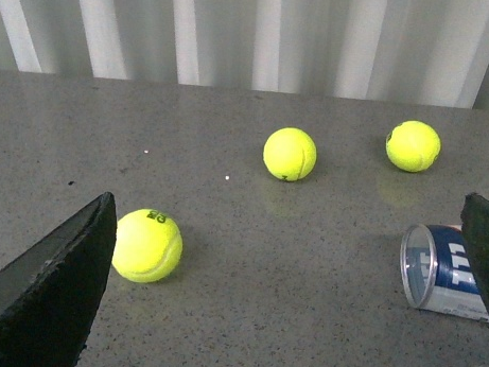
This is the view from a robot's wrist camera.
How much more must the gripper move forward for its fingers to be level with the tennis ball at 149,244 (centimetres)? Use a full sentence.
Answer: The forward offset of the tennis ball at 149,244 from the gripper's fingertips along the tool axis is 19.7 cm.
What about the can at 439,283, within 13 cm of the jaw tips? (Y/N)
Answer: N
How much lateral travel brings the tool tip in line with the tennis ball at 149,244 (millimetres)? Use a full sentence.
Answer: Measured sideways from the fingers, the position of the tennis ball at 149,244 is 96 mm to the left.
